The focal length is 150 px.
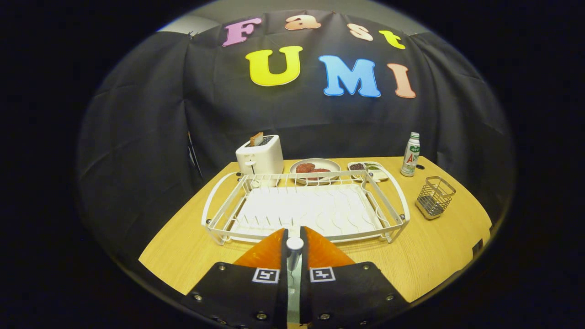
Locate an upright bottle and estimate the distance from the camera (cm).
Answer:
(410, 154), 46.2 cm

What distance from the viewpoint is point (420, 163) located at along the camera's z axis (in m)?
0.61

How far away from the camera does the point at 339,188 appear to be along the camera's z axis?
1.530 feet

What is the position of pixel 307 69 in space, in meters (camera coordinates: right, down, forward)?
(0.058, -0.626, 0.633)

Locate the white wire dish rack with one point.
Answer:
(305,205)

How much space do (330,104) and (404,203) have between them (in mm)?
695

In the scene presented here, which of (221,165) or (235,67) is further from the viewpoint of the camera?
(221,165)

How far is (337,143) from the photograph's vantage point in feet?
2.69

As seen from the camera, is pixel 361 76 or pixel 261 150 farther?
pixel 361 76

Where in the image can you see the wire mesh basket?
(435, 197)

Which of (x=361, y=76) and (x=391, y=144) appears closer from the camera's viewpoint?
(x=361, y=76)

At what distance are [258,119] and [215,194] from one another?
1.673 ft

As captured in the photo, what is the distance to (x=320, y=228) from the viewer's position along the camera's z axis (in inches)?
12.76

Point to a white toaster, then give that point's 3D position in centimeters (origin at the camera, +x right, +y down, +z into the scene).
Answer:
(259, 157), at (-11.6, -4.5, 46.0)

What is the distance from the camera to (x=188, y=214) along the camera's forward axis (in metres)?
0.37

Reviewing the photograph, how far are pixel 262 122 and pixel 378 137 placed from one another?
2.251 feet

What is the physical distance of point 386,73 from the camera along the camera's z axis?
23.63 inches

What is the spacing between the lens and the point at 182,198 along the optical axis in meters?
0.78

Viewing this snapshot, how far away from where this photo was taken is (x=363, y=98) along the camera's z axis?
0.69 metres

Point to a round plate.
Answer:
(315, 170)

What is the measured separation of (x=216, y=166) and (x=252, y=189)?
57.5cm

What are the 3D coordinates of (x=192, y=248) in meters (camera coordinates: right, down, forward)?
(-0.250, 0.216, 0.243)

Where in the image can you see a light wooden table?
[434, 256]
